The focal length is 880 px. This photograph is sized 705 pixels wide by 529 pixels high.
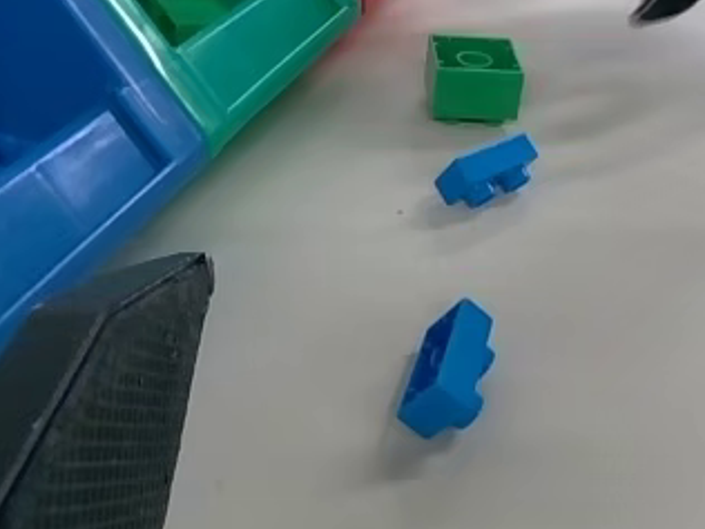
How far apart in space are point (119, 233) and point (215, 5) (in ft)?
0.483

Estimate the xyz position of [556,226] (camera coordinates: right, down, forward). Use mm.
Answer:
(66, -12, 279)

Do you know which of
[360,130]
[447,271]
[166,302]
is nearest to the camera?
[166,302]

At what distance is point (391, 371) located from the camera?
22.3 centimetres

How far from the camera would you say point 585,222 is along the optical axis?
11.06 inches

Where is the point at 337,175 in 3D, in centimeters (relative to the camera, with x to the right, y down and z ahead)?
(-0.4, -3.1, 30.1)

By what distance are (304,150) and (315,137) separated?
1.0 centimetres

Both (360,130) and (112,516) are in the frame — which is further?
(360,130)

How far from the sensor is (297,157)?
309mm

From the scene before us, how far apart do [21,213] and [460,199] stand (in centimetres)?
14.2

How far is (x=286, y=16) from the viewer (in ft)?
0.989

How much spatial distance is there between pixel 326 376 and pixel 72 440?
15.6 centimetres

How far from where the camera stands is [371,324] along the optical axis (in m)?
0.239

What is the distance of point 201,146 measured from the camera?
0.796 ft

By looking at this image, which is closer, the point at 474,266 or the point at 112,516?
the point at 112,516

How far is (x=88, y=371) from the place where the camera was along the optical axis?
7.2 cm

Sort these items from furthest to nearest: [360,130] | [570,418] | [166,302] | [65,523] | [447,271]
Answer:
[360,130] → [447,271] → [570,418] → [166,302] → [65,523]

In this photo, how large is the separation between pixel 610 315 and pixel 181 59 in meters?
0.139

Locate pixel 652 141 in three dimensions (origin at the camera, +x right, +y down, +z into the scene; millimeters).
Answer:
(115, -47, 326)

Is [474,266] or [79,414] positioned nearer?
[79,414]

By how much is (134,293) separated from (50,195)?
0.127 m

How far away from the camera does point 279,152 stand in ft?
1.016

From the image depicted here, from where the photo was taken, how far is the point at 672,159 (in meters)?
0.316
